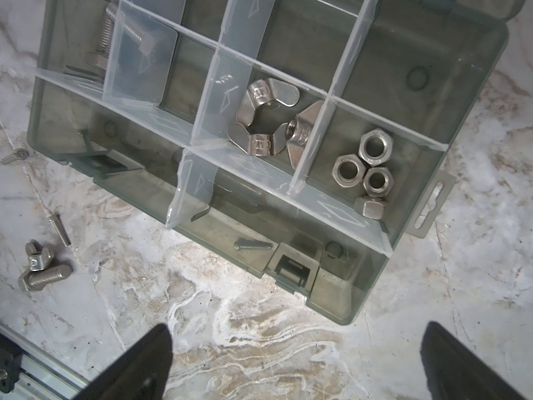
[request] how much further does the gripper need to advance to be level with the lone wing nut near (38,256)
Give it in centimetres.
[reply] Roughly 16.4 centimetres ahead of the tips.
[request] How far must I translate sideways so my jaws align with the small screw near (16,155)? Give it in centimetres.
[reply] Probably 30.0 centimetres left.
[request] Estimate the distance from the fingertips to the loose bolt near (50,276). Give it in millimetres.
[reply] Approximately 336 millimetres.
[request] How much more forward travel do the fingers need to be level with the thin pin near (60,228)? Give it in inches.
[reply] 7.0 inches.
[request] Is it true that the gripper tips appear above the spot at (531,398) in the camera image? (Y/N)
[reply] Y.
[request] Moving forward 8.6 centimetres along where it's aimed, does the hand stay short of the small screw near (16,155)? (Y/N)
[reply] Y
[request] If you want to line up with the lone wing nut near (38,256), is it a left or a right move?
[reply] I'm going with left.
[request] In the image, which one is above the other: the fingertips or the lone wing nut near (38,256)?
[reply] The lone wing nut near (38,256) appears above the fingertips in the image.
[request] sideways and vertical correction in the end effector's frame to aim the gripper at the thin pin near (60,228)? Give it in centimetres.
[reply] Go 26.1 centimetres left and 7.6 centimetres down.
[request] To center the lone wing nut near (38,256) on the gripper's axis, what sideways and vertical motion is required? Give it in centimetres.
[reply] Move 28.4 centimetres left and 10.1 centimetres down.
